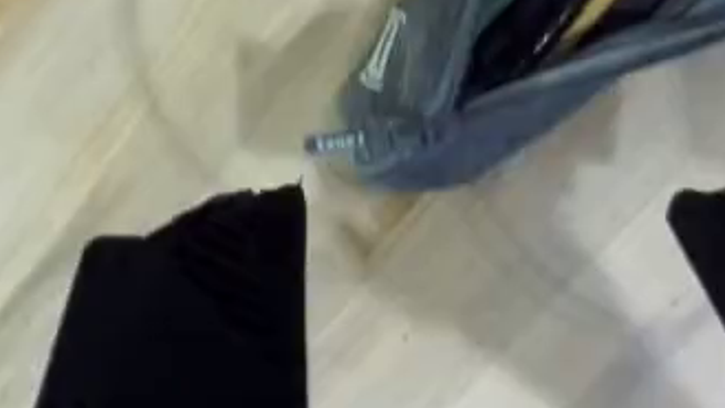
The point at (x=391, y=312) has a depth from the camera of 444 millimetres.
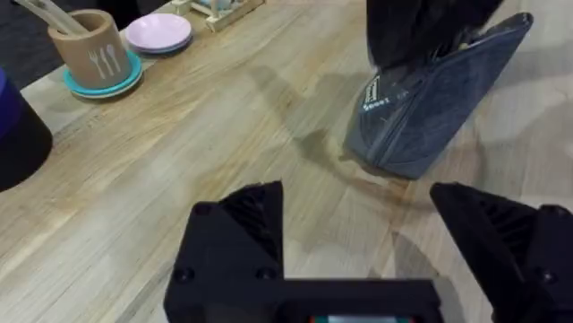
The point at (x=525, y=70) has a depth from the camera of 406 millimetres.
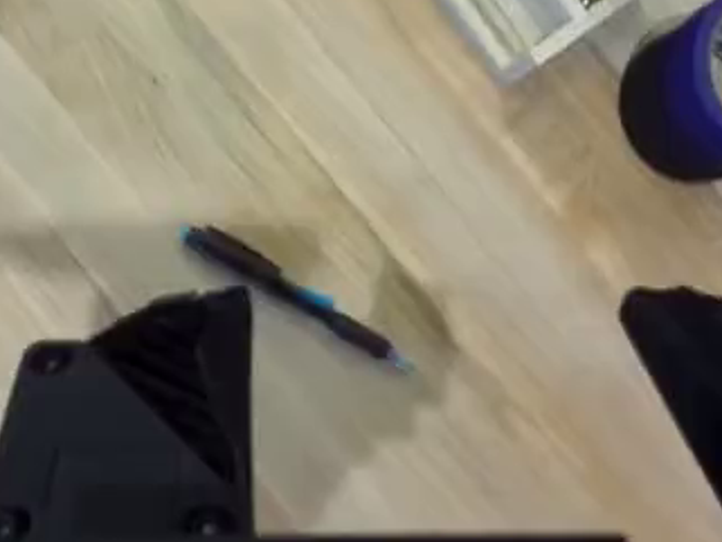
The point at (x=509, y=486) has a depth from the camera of 475 millimetres.
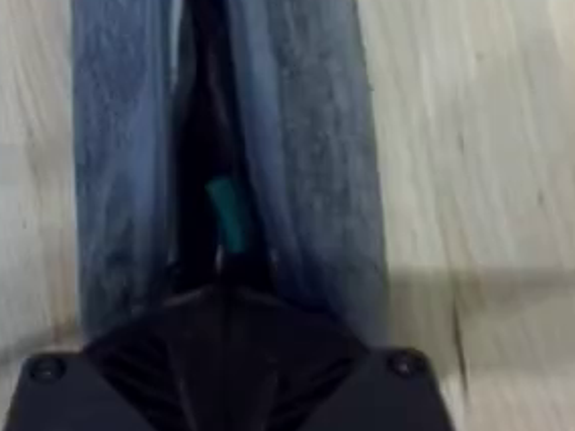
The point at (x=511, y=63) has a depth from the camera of 257 millimetres.
